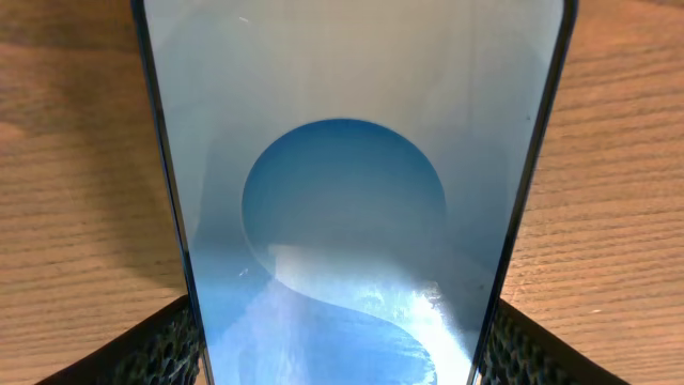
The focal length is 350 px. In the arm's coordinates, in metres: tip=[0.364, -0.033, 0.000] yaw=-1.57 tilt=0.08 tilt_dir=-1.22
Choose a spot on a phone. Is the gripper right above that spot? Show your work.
Phone: pixel (353, 111)
Going straight down, the gripper lands at: (341, 315)
Offset right in the picture ~ 0.001 m
Offset up in the picture ~ 0.057 m
Picture right, in the arm's axes = (cos(yaw), sin(yaw)) = (cos(-1.57), sin(-1.57)) = (0.001, -1.000)
Picture up, in the arm's axes = (-sin(yaw), cos(yaw)) = (1.000, 0.001)
Move = offset right * picture right + offset up * picture up = 0.001 * (0.001, -1.000) + 0.057 * (1.000, 0.001) = (0.057, -0.001) m
New position = tip + move = (0.364, -0.033) + (0.057, -0.001) = (0.421, -0.034) m
Length of the move = sqrt(0.057**2 + (-0.001)**2) = 0.057 m
Lined up (within 0.02 m)? 0.057 >= 0.02, so no
